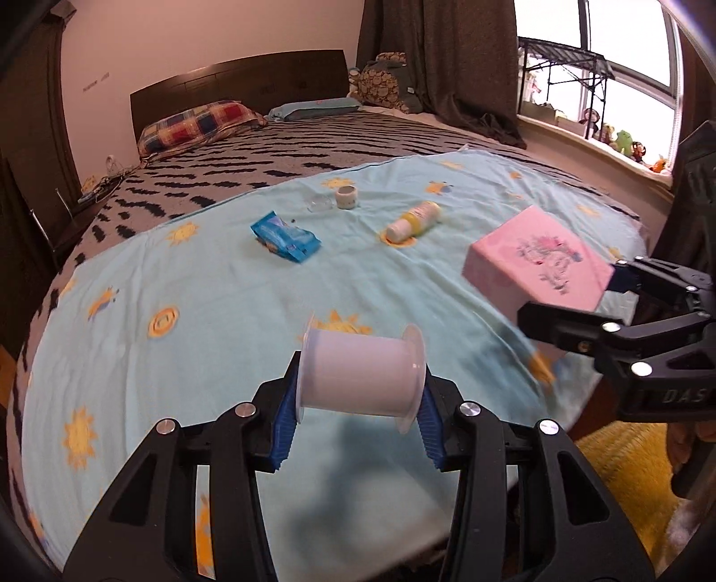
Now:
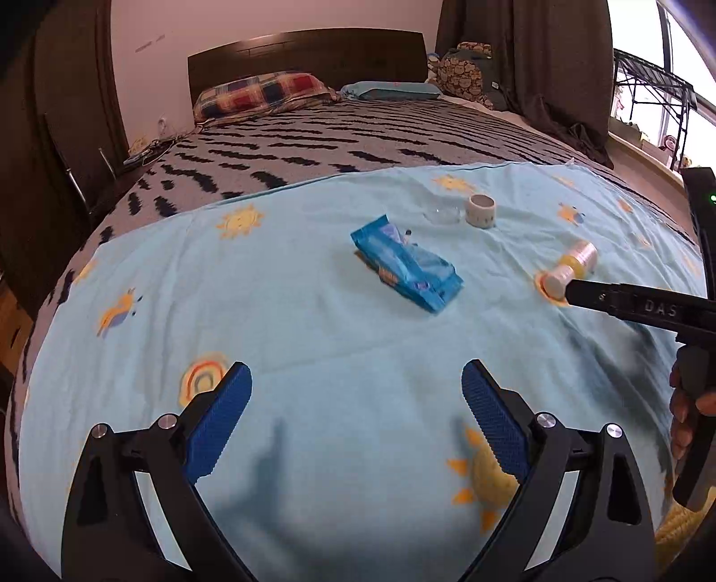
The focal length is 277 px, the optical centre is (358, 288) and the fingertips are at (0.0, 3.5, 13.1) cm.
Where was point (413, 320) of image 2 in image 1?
[285, 268]
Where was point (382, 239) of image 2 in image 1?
[269, 226]
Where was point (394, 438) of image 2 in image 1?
[267, 328]
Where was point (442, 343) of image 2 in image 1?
[302, 278]
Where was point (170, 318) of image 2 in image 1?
[140, 296]
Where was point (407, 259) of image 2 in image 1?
[283, 235]
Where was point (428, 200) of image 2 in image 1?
[314, 198]
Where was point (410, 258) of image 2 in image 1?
[285, 234]
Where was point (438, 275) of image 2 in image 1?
[302, 240]
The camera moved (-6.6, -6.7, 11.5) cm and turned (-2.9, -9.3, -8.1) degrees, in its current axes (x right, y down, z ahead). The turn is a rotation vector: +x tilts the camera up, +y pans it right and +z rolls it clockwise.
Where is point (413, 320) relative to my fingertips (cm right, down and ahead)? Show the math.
Match in image 1: (285, 268)
Lens distortion: small
Corrected for the turn = (285, 268) rotated by (2.9, 9.3, 8.1) degrees = (335, 248)
Shift in x = 335 - 413 = -78 px
Pixels from centre = 335 - 358 = -23 px
Depth = (focal length * move right - pixels from centre * move ahead) / shift = (277 * (-6.6) - (-23) * 11.5) / (-78) = (-1828.2 - (-264.5)) / (-78) = -1563.7 / (-78) = 20.0 cm
Right of the camera = (x - centre x) * depth / focal length = (413 - 358) * 20.0 / 277 = 4.0 cm
Down from the camera = (y - centre y) * depth / focal length = (320 - 288) * 20.0 / 277 = 2.3 cm
From the fingertips = (right, down, depth) - fingertips = (4.0, 2.3, 20.0) - (0.0, 3.5, 13.1) = (4.0, -1.2, 6.9) cm
Between the fingers? no
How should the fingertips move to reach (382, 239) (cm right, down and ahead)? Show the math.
Match in image 1: (269, 226)
Lens distortion: too large to triangulate
Estimated depth ~ 22.8 cm
Right of the camera = (x - centre x) * depth / focal length = (382 - 358) * 22.8 / 277 = 2.0 cm
Down from the camera = (y - centre y) * depth / focal length = (239 - 288) * 22.8 / 277 = -4.0 cm
From the fingertips = (right, down, depth) - fingertips = (2.0, -4.0, 22.8) - (0.0, 3.5, 13.1) = (2.0, -7.5, 9.7) cm
Between the fingers? no
